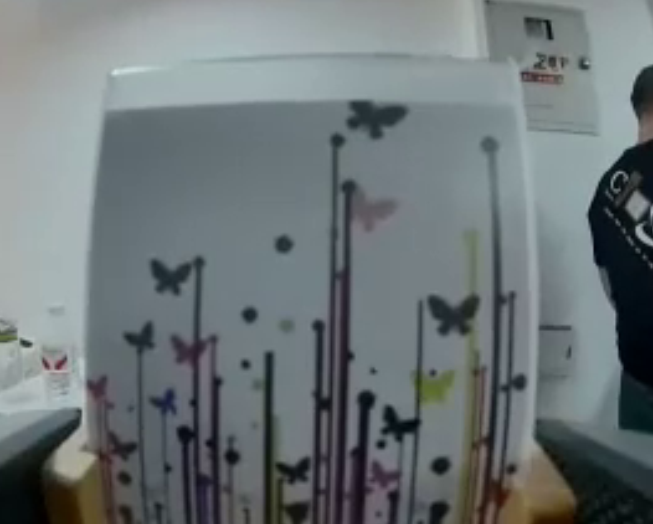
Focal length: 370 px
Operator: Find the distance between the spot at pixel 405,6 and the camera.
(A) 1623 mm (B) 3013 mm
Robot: A
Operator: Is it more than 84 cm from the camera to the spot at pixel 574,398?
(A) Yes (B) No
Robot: A
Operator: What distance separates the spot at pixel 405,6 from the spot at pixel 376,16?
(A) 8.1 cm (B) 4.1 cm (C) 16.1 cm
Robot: C
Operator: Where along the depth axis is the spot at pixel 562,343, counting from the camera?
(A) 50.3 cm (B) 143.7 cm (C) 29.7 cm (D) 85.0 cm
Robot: B
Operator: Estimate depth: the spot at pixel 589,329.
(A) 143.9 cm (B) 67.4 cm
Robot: A
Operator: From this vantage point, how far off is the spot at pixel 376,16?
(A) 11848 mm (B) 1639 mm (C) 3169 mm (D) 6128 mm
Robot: B
